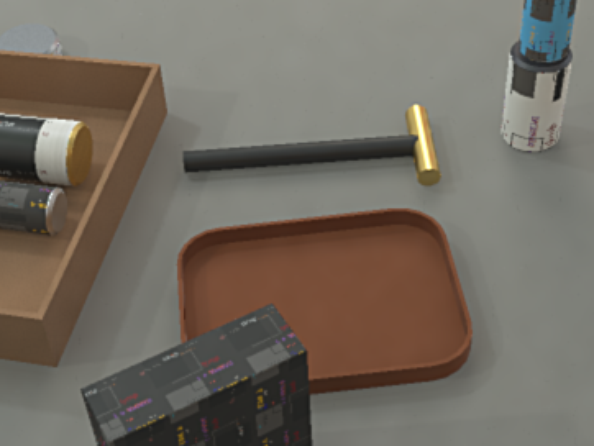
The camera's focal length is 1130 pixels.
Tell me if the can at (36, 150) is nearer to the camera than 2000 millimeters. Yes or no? Yes
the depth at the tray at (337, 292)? Approximately 1168 millimeters
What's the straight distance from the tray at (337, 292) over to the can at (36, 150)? Approximately 376 millimeters
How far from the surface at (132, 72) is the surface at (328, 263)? Approximately 354 millimeters
